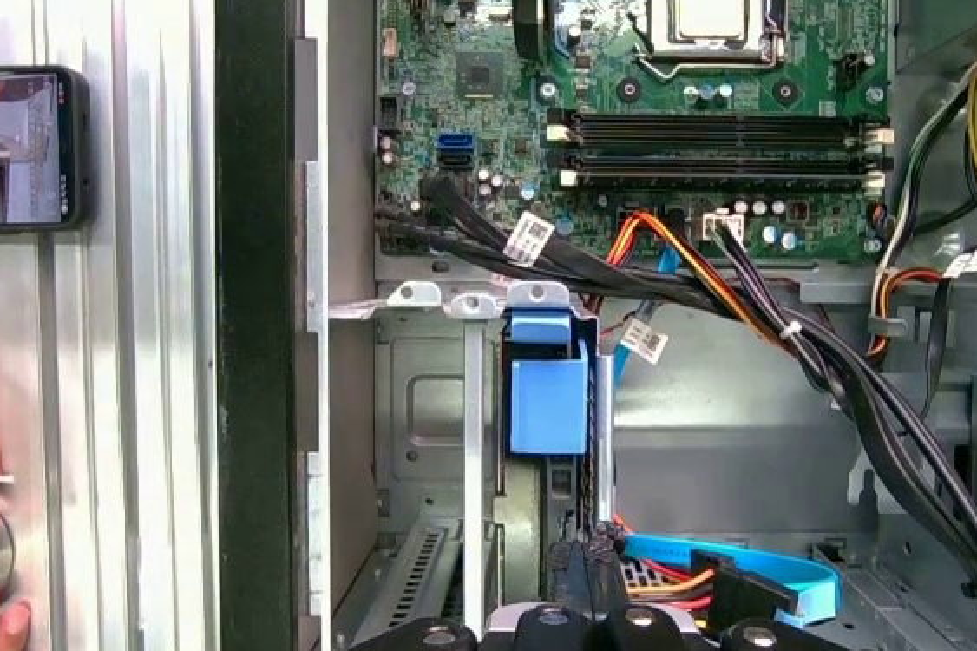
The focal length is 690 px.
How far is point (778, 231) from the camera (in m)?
0.328
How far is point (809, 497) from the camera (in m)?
0.355
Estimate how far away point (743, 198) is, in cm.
32.8
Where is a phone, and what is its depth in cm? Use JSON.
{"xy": [32, 146], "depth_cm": 33.2}
